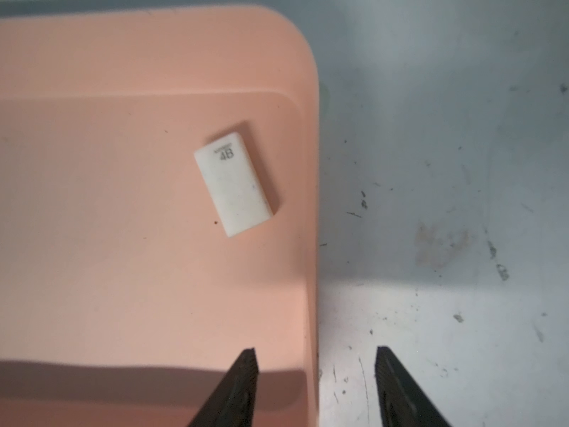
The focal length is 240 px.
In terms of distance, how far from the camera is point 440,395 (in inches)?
4.87

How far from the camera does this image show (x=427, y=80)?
124mm

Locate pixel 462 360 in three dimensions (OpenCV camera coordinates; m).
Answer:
(0.099, 0.076, 0.122)

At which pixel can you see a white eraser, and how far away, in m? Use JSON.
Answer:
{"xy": [235, 183], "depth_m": 0.129}

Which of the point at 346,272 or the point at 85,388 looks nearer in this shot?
the point at 346,272

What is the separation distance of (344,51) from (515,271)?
0.146 m

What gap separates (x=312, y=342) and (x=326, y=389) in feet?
0.105

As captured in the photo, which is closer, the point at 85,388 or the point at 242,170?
the point at 242,170

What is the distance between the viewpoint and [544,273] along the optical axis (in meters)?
0.115

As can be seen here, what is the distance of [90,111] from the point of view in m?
0.150

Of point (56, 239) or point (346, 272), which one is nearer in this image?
point (346, 272)

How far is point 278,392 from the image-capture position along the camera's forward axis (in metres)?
0.137

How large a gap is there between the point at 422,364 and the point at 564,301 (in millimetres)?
83

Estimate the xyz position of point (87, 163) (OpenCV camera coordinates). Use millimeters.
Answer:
(-112, -27, 151)

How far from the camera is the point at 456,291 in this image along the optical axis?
0.122 metres

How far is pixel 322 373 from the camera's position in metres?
0.134

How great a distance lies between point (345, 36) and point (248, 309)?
151mm

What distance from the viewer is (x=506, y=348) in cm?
11.8
